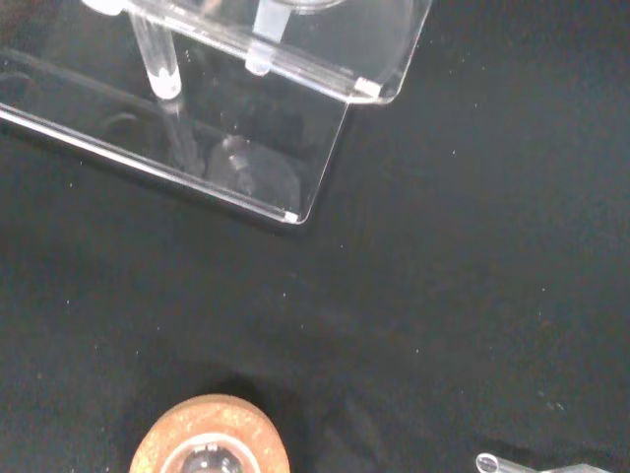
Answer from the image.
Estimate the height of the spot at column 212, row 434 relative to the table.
3.3 cm
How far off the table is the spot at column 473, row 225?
0.0 cm
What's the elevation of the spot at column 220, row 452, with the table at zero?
3.5 cm
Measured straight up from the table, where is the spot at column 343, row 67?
17.5 cm
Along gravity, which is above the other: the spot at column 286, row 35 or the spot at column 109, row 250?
the spot at column 286, row 35
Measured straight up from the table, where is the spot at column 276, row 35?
17.5 cm
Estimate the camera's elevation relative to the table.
33.7 cm
